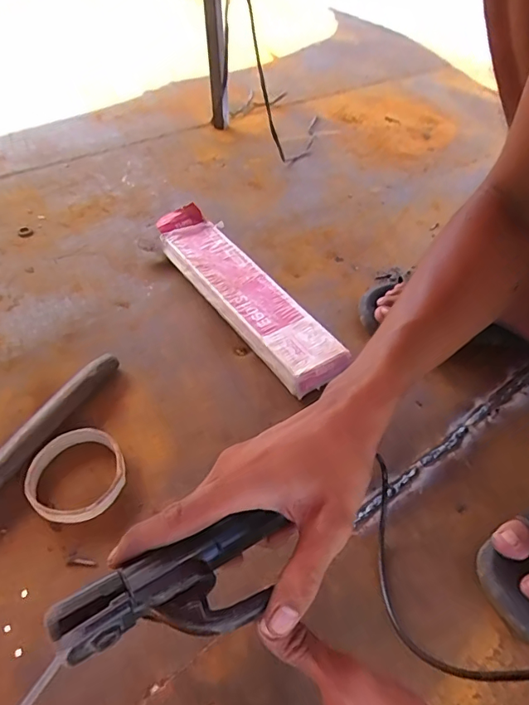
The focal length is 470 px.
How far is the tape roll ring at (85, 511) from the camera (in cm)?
45.0
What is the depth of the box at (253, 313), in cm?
61.7
